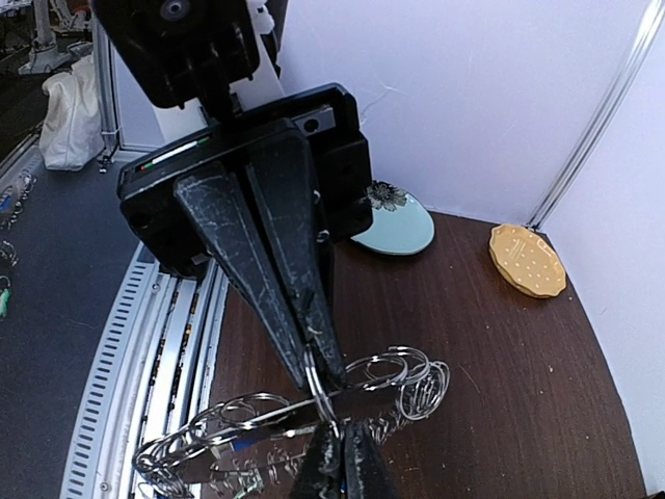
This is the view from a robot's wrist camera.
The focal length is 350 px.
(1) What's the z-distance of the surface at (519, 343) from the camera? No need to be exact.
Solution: 0.52 m
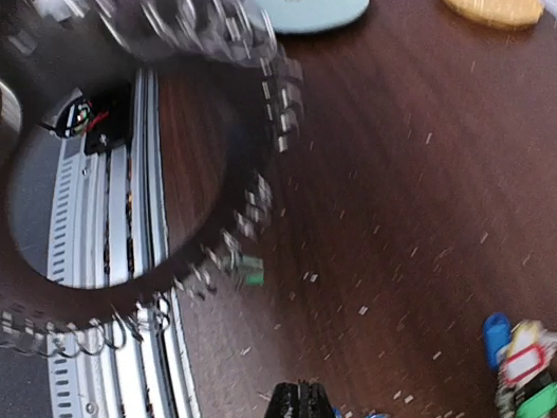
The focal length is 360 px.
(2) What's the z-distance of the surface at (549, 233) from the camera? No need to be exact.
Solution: 0.28 m
